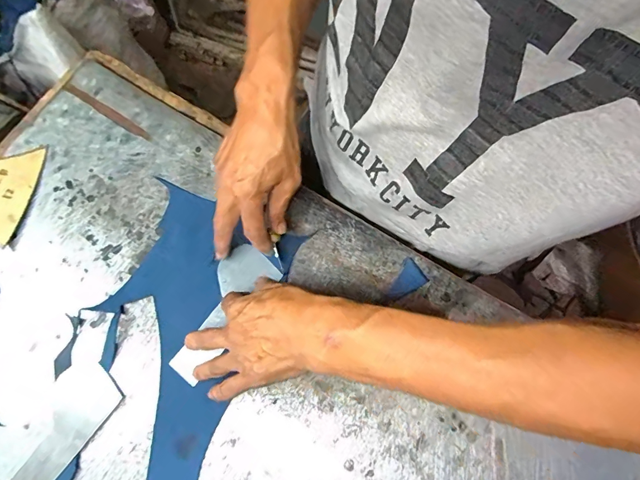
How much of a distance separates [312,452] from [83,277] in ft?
1.002

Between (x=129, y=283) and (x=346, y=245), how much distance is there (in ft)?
0.791

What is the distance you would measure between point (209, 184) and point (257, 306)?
20.0 centimetres

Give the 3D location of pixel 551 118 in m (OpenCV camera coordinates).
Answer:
(0.129, -0.068, 0.217)

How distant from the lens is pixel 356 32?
0.291 metres

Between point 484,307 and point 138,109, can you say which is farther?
point 138,109

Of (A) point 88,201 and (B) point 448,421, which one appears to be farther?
(A) point 88,201

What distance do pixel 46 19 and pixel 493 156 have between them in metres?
0.945

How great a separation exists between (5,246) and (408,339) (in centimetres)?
45.5

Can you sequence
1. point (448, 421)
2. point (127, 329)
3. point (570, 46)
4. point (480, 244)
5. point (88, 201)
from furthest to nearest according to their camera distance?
point (88, 201)
point (127, 329)
point (448, 421)
point (480, 244)
point (570, 46)

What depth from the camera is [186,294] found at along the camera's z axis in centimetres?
42.0

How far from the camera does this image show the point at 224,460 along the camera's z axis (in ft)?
1.200

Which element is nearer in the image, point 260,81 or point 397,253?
point 260,81

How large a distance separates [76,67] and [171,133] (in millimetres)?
165

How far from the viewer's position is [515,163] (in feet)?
0.828

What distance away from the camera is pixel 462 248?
0.337 metres

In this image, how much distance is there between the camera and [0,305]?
0.419 meters

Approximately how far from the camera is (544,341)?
21.0cm

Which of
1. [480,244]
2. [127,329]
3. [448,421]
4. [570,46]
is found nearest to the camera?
[570,46]

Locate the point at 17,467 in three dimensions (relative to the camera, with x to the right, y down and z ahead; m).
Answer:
(-0.286, 0.214, 0.366)

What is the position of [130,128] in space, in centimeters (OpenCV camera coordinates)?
(-23.1, -13.6, 47.4)

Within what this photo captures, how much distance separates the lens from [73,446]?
1.208ft

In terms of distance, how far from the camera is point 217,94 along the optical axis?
1638mm
